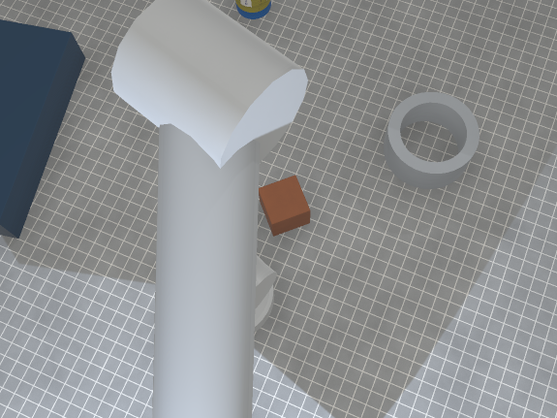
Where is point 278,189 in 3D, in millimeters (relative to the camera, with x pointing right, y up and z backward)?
(0, 22, -775)

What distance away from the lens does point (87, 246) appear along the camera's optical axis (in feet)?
2.65

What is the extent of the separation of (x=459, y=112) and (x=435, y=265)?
180 millimetres

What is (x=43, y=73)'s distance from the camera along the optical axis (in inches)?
32.29

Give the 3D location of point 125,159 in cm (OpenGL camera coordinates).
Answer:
(-18.9, 6.1, -84.5)

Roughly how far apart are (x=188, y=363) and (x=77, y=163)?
0.52 meters

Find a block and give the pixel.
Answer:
(284, 205)

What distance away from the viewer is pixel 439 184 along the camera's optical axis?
31.80 inches

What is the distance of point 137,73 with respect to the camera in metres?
0.38

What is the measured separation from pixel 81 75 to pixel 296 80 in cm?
57.6

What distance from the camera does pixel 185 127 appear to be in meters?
0.37

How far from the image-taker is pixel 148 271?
79.6 centimetres

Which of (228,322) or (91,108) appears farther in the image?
(91,108)

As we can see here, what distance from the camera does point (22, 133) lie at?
0.79 meters

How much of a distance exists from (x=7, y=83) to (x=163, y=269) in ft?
1.75

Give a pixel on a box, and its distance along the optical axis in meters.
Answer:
(10,116), 0.802 meters

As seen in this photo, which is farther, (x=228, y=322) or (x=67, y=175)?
(x=67, y=175)

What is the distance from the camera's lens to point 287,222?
2.545ft

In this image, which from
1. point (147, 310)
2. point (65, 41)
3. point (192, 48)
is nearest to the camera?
point (192, 48)
